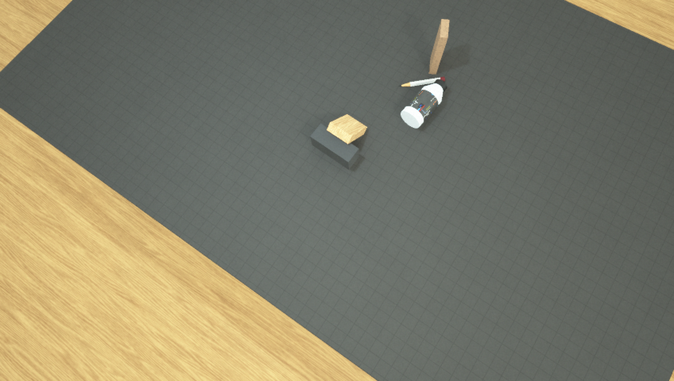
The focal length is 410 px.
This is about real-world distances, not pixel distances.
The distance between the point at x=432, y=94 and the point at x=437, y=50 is 8.9 centimetres.
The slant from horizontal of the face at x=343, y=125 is 43 degrees.
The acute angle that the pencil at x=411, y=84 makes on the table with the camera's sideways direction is 9 degrees.
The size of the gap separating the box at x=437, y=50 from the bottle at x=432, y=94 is 3.1 centimetres.
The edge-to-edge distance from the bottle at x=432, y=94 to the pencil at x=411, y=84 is 1.2 centimetres.
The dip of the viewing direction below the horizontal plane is 73 degrees.
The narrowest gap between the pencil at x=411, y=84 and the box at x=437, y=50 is 1.2 centimetres.
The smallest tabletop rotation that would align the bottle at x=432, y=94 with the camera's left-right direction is 49 degrees.
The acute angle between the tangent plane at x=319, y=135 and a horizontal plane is 0 degrees.
